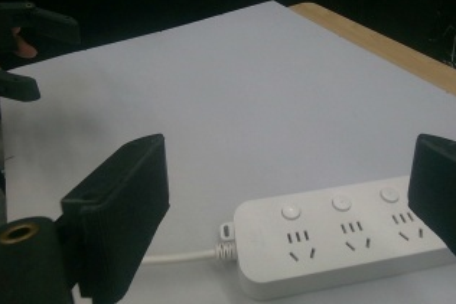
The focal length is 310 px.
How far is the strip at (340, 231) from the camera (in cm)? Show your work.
True span ~ 7.2 cm
Opposite edges: (332, 187), (351, 282)
Apparent span = sqrt((351 - 332)**2 + (282 - 187)**2) = 97 px
Depth = focal length * true span / apparent span = 310 * 7.2 / 97 = 23.0 cm
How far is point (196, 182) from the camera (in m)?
0.311
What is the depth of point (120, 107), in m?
0.399
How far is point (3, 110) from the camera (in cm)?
39.3
